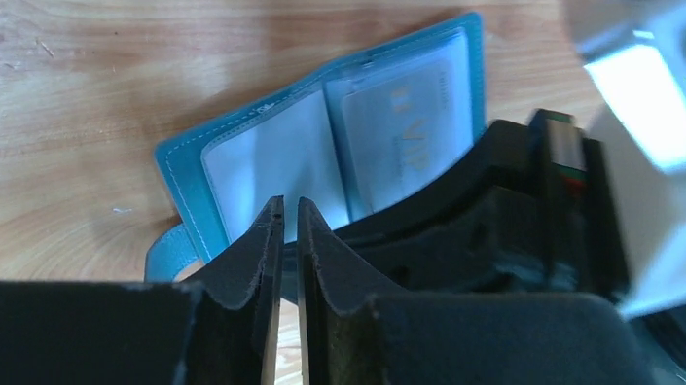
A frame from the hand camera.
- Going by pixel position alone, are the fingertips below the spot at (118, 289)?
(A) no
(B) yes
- (A) no
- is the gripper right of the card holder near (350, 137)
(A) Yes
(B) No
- (B) No
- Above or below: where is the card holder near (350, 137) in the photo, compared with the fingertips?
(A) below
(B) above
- (B) above
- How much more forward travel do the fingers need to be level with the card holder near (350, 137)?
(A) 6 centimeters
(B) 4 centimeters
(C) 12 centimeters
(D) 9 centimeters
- (B) 4 centimeters
